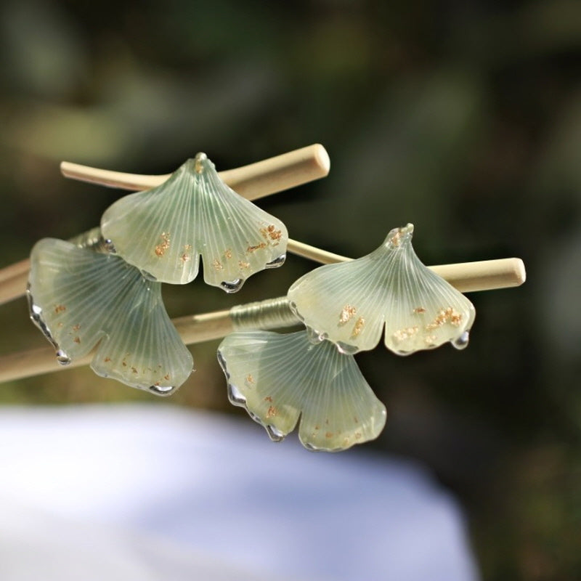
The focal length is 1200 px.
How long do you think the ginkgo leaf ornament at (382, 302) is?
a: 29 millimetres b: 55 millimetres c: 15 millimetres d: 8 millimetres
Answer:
a
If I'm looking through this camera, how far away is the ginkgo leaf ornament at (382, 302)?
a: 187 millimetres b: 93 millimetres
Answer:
a
